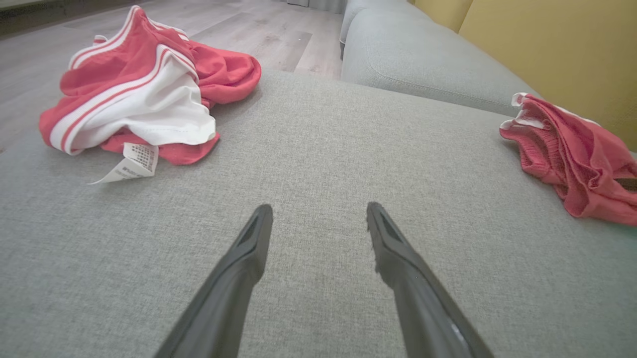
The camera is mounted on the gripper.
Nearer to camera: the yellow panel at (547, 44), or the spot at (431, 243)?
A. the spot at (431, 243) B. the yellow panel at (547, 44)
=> A.
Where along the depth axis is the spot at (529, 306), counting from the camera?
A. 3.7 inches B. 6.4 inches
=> B.
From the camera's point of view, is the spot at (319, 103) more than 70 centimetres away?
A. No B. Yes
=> A.
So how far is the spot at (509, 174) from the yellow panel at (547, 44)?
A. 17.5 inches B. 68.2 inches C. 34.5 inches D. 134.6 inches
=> C.
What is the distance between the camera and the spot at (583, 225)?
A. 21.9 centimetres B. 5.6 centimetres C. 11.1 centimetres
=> A.
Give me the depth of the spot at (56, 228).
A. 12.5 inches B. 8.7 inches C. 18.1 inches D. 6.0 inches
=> D.
